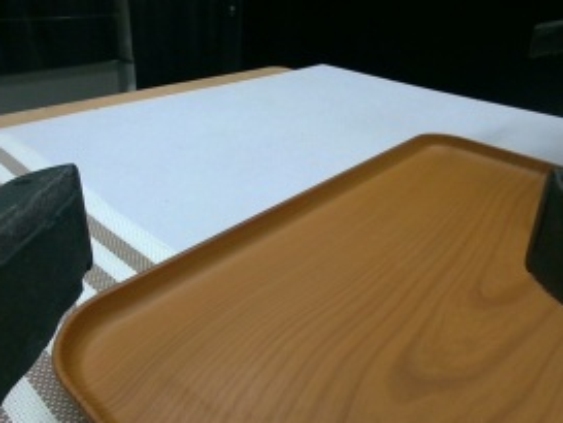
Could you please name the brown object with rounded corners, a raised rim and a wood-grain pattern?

A wood-grain tray

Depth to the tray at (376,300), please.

226 mm

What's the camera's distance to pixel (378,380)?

183 mm

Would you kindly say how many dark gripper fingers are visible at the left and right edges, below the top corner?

There are two dark gripper fingers visible there.

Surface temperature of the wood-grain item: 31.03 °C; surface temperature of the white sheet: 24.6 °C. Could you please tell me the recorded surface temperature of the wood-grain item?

The recorded surface temperature of the wood-grain item is 31.03 °C.

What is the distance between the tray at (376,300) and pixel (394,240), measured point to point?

60 mm

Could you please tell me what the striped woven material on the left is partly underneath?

The striped woven material is partly underneath the brown tray.

